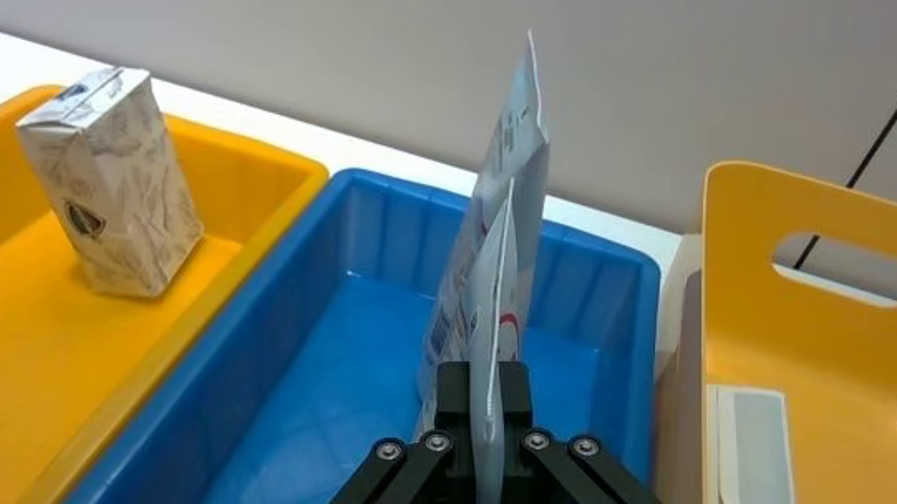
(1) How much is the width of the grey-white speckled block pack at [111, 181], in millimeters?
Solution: About 64 mm.
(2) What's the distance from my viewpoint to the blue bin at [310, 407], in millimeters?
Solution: I'd estimate 315 mm.
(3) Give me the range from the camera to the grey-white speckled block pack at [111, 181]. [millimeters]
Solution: 292 mm or so.
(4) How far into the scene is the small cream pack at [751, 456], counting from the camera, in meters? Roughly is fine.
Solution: Maybe 0.21 m.
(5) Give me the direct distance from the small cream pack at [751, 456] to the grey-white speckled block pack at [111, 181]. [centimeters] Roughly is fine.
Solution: Close to 29 cm.
